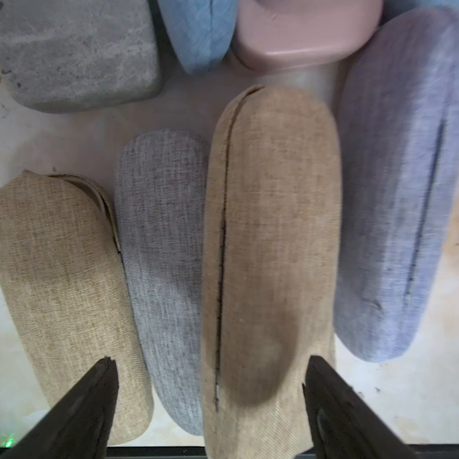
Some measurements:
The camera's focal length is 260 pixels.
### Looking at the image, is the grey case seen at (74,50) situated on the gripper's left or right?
Left.

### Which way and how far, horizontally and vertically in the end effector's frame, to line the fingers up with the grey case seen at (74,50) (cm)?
Left 5.2 cm, then up 10.0 cm.

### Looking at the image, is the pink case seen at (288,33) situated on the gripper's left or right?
Right.

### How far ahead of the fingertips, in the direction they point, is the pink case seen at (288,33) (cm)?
7.2 cm.

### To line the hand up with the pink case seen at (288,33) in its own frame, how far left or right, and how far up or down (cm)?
Right 3.5 cm, then up 10.7 cm.

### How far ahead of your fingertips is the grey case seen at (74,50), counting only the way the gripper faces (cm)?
5.9 cm.

